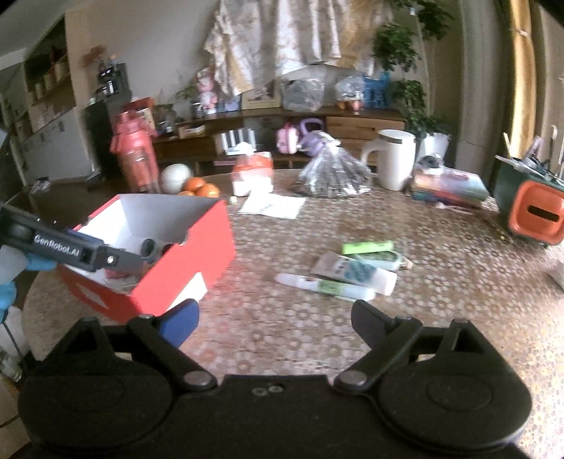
(1) How far is the surface at (314,406) away from the white tubes at pixel (326,284)?
1: 312 mm
2: 682 mm
3: 1493 mm
4: 142 mm
Solution: 1
(2) Of the white tubes at pixel (326,284) and the surface at (170,216), which sits deeper in the scene?
1: the surface at (170,216)
2: the white tubes at pixel (326,284)
Solution: 1
(3) the surface at (414,53) vs the surface at (243,268), which is further away
1: the surface at (243,268)
2: the surface at (414,53)
Solution: 2
